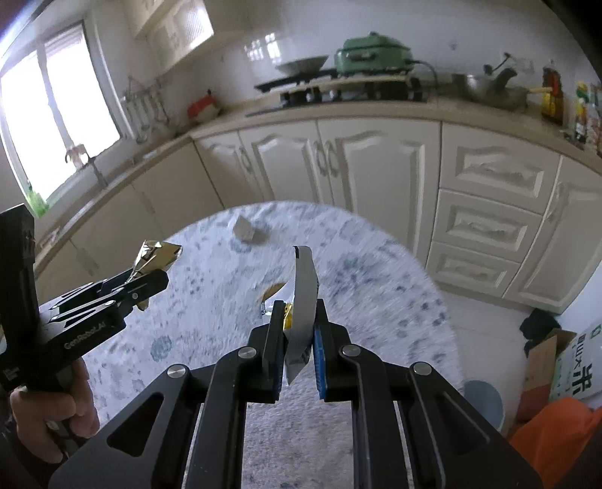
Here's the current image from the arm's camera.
(1) How far is the point at (193, 89) located from the point at (157, 288)?
A: 1.894 meters
B: 3.427 meters
Solution: A
(2) Is the point at (457, 375) at a shallower depth than the point at (193, 89)?
A: No
B: Yes
Solution: B
(3) Seen from the camera, which is farther off, the point at (188, 104) or the point at (157, 288)?
A: the point at (157, 288)
B: the point at (188, 104)
Solution: B
(4) Measure the straight-line distance from the point at (457, 375) to the point at (428, 208).
A: 0.212 meters
B: 0.371 meters
C: 0.650 meters
Solution: C
(5) Depth estimate for the point at (428, 208), please.
A: 1.465 meters
B: 0.667 meters
Solution: B
(6) Depth to the point at (262, 158), please.
A: 0.925 meters
B: 1.971 meters
C: 1.350 meters
D: 0.633 meters
Solution: A
